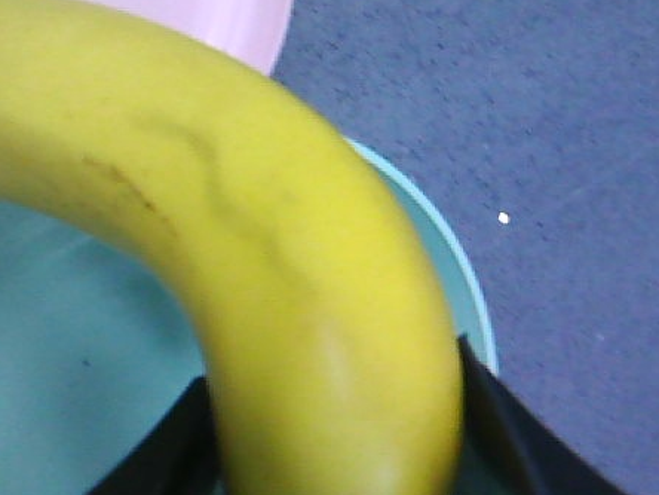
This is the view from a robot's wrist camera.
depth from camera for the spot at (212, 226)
roughly 9.2cm
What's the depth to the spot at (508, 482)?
roughly 8.3cm
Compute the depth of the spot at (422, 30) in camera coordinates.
roughly 36.1cm
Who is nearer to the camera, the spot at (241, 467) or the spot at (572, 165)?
the spot at (241, 467)
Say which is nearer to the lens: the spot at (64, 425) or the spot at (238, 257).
the spot at (238, 257)
